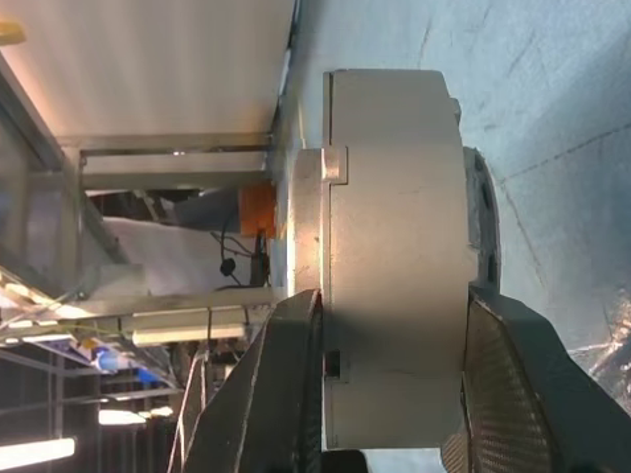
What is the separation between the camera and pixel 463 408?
0.312 feet

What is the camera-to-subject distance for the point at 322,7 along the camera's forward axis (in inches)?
22.36

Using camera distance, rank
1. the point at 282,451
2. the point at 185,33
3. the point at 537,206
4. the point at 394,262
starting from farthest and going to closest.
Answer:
the point at 185,33
the point at 537,206
the point at 394,262
the point at 282,451

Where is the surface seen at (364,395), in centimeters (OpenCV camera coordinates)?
(0.9, 2.9, 9.5)

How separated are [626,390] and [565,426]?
4.35 inches

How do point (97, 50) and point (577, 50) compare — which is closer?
point (577, 50)

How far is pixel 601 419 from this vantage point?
62mm

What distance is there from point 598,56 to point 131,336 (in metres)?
0.844

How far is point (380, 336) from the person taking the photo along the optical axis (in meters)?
0.092

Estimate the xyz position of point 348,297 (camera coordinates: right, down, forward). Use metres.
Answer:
(0.006, 0.011, 0.091)

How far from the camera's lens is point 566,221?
17.4cm

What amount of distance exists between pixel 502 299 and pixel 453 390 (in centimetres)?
2.1

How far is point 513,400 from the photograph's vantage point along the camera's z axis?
7.0 centimetres

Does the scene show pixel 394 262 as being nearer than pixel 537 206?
Yes

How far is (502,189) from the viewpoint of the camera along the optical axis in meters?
0.214

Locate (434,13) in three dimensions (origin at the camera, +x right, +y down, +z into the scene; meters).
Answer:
(0.063, -0.117, 0.274)

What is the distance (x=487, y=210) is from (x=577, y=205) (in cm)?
8.0

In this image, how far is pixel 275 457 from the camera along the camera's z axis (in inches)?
2.39

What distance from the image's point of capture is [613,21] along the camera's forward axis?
149 mm

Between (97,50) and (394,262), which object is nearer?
(394,262)

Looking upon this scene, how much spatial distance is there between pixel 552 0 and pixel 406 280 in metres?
0.139

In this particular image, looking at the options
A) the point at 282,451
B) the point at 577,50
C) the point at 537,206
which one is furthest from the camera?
the point at 537,206

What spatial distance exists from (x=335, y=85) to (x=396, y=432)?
0.236ft
